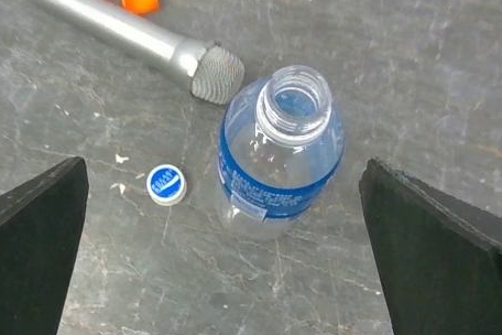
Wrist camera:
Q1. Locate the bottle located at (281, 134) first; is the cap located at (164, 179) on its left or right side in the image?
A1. left

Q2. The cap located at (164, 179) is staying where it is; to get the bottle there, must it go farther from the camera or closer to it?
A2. farther

